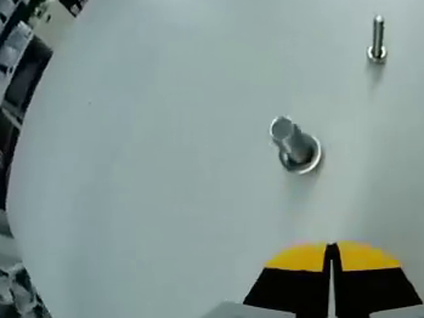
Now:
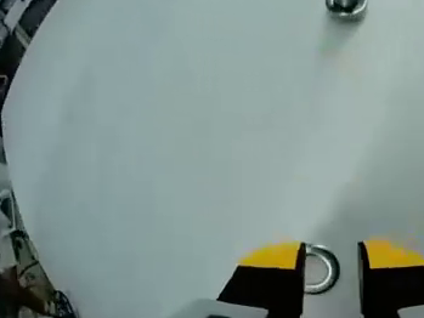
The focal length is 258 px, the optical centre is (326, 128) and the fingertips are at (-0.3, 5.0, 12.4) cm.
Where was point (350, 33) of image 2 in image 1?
[311, 183]
